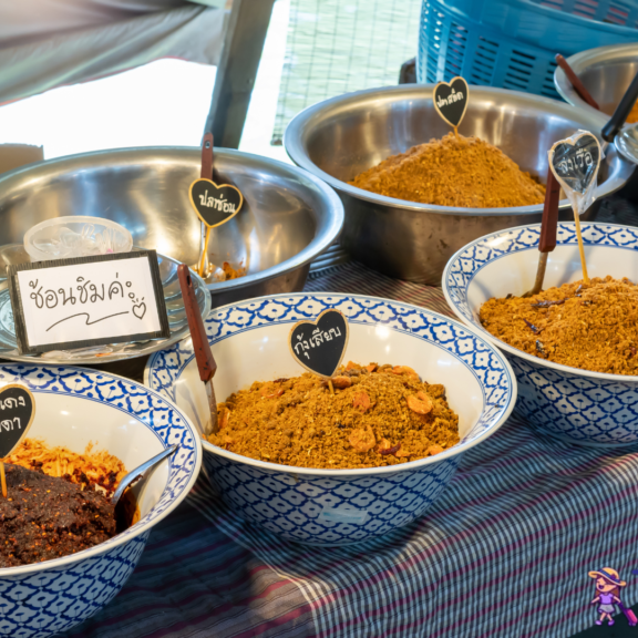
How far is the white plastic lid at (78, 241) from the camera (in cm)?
104.4
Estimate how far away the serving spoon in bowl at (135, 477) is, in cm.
77.3
